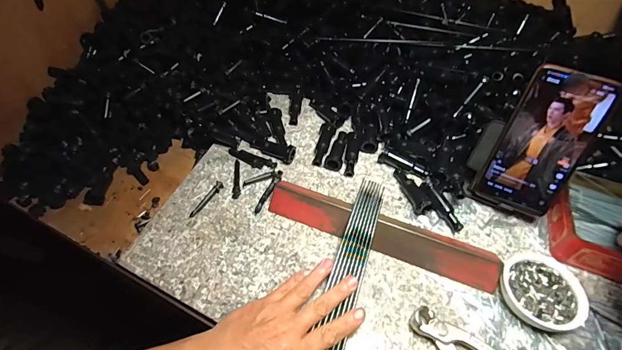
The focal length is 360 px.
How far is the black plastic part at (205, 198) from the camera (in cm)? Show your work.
Edge pixels: (222, 182), (189, 217)
Physical size ≈ 6.1 cm
Size in the image = √((222 - 189)² + (217 - 182)²) = 48 px
Distance = focal length · physical size / size in the image = 360 · 6.1 / 48 = 45.8 cm
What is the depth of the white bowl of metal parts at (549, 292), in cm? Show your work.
Edge pixels: (500, 292), (585, 292)
Physical size ≈ 8.7 cm
Size in the image = 585 - 500 = 85 px
Distance = focal length · physical size / size in the image = 360 · 8.7 / 85 = 36.8 cm
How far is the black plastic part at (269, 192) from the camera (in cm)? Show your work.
Edge pixels: (280, 170), (256, 214)
Physical size ≈ 6.5 cm
Size in the image = √((280 - 256)² + (214 - 170)²) = 50 px
Distance = focal length · physical size / size in the image = 360 · 6.5 / 50 = 46.8 cm
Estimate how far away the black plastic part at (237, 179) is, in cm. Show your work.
Edge pixels: (239, 160), (235, 199)
Physical size ≈ 5.2 cm
Size in the image = √((239 - 235)² + (199 - 160)²) = 39 px
Distance = focal length · physical size / size in the image = 360 · 5.2 / 39 = 48.0 cm
